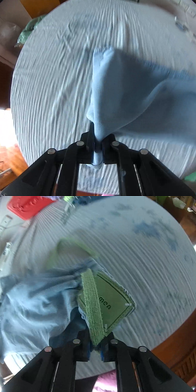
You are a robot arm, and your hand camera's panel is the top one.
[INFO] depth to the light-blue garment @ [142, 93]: 168 mm
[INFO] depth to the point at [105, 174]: 163 mm
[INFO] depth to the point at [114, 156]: 66 mm
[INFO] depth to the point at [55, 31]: 248 mm
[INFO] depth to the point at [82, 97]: 197 mm
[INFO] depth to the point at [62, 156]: 62 mm
